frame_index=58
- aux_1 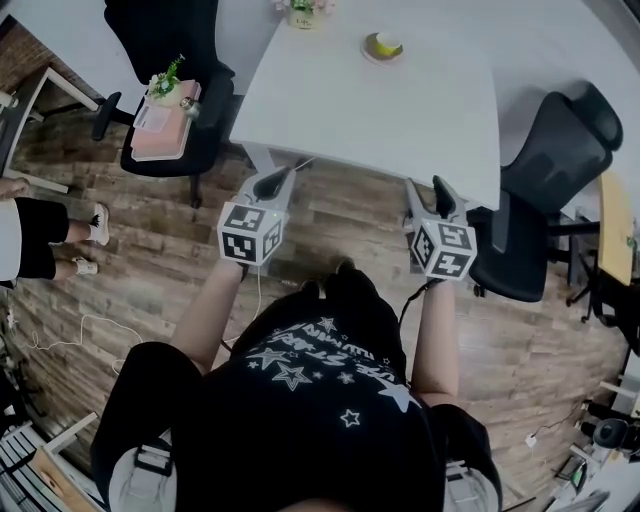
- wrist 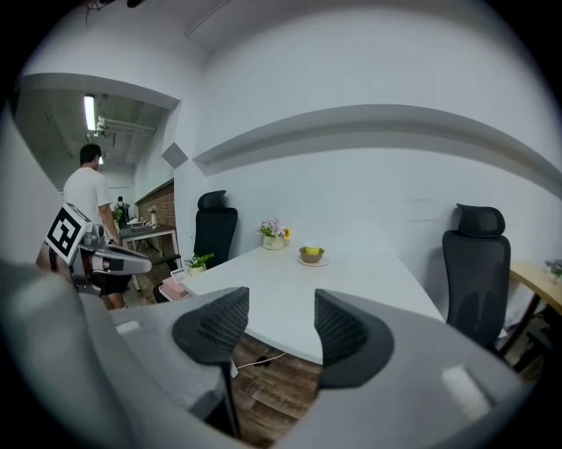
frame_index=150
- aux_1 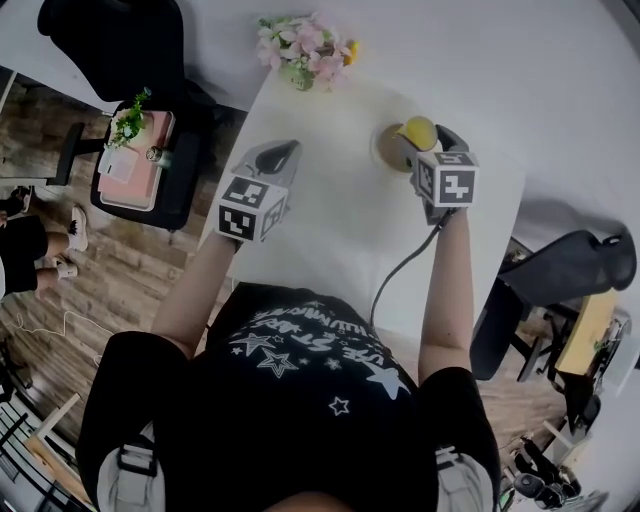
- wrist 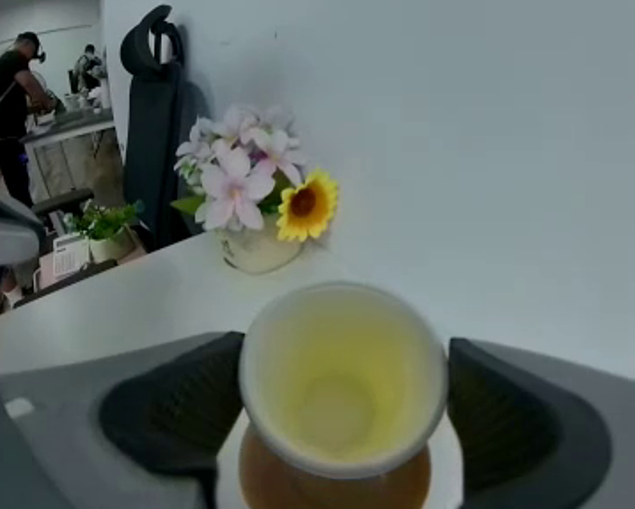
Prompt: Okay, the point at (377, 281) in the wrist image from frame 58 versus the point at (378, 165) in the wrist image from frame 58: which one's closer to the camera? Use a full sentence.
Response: Comparing how far the point at (377, 281) in the wrist image from frame 58 and the point at (378, 165) in the wrist image from frame 58 are from the camera, the nearer is the point at (377, 281) in the wrist image from frame 58.

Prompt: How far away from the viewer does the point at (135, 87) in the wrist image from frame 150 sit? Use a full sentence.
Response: The point at (135, 87) in the wrist image from frame 150 lies at roughly 65.2 cm from the camera.

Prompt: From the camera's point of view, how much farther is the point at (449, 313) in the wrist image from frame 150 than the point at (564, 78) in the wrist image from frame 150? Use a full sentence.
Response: Along the optical axis, the point at (449, 313) in the wrist image from frame 150 is offset behind the point at (564, 78) in the wrist image from frame 150 by 16.4 cm.

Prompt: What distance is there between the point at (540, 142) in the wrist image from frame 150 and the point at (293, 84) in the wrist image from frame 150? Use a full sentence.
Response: Between the point at (540, 142) in the wrist image from frame 150 and the point at (293, 84) in the wrist image from frame 150, the distance is 28.7 cm.

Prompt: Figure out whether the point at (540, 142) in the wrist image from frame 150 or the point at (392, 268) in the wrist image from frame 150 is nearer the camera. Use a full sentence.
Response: Between the point at (392, 268) in the wrist image from frame 150 and the point at (540, 142) in the wrist image from frame 150, the one more in the foreground is the point at (540, 142) in the wrist image from frame 150.

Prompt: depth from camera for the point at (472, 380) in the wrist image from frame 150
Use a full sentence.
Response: The point at (472, 380) in the wrist image from frame 150 sits 6.8 cm from the camera.

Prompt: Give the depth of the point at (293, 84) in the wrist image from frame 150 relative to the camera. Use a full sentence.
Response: The depth of the point at (293, 84) in the wrist image from frame 150 is 29.9 cm.

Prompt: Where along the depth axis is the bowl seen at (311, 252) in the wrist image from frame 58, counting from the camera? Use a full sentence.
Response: The z-distance from the camera to the bowl seen at (311, 252) in the wrist image from frame 58 is 56.6 cm.

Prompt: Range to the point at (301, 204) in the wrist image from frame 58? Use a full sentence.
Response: The point at (301, 204) in the wrist image from frame 58 sits 78.1 cm from the camera.

